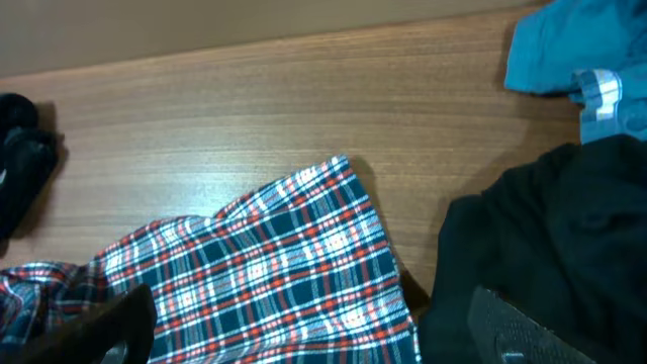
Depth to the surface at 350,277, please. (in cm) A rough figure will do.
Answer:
approximately 30 centimeters
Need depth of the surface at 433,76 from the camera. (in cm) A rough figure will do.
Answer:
approximately 33 centimeters
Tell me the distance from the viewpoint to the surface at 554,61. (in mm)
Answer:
approximately 280 millimeters
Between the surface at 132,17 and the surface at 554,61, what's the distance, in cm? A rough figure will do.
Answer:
approximately 44 centimeters
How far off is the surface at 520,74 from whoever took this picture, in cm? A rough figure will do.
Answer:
approximately 29 centimeters
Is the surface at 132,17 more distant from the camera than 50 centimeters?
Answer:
no
